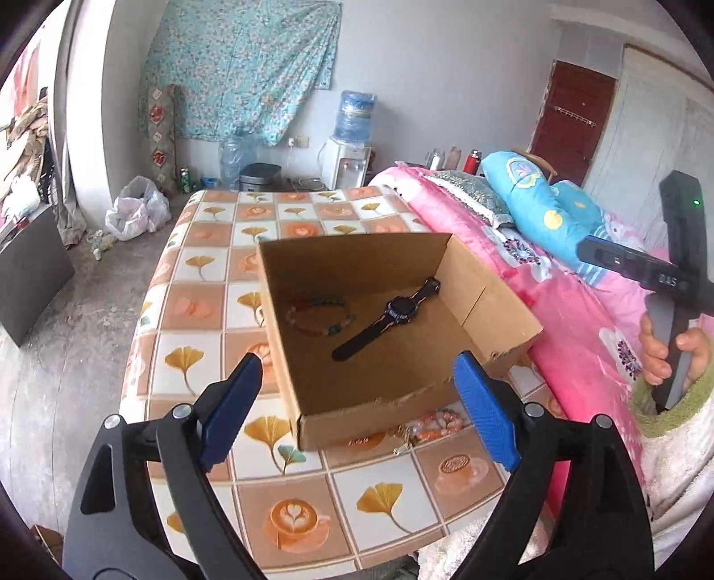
depth of pixel (x=528, y=198) Answer: Roughly 26.0 inches.
Is pixel (x=230, y=129) less than 100 inches from the camera? Answer: Yep.
how far away is pixel (x=230, y=129) from pixel (x=493, y=172) Answer: Around 66.8 inches, point to point.
Need the farther of pixel (x=320, y=333) and pixel (x=386, y=59) from the camera. Answer: Farther: pixel (x=386, y=59)
